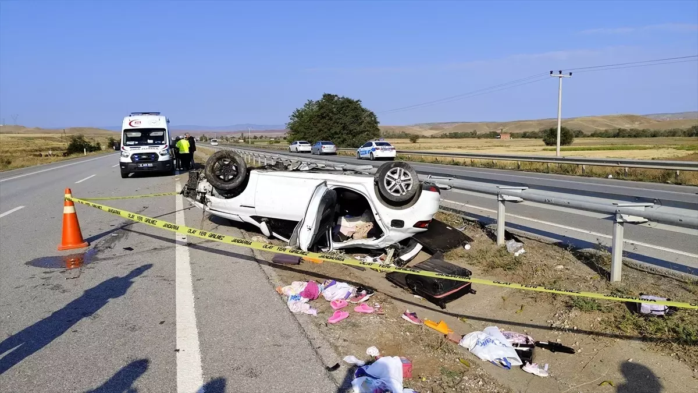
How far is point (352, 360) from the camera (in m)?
3.602
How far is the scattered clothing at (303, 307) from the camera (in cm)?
464.8
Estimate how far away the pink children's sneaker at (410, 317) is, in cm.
462.5
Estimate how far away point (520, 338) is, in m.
4.293
